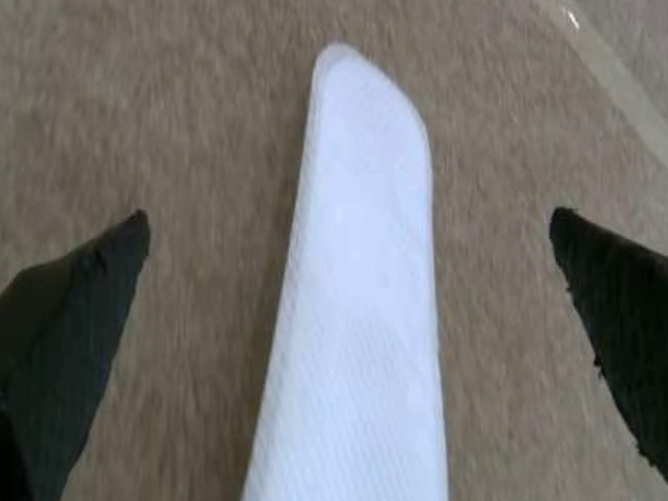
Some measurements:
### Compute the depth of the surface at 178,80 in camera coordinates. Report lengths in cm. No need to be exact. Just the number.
19

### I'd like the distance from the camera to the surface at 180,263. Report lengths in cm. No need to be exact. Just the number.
18

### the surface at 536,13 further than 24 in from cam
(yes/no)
no

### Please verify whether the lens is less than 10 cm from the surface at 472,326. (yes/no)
no

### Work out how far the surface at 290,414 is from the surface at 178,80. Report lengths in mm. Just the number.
105

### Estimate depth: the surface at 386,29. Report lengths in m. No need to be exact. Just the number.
0.26

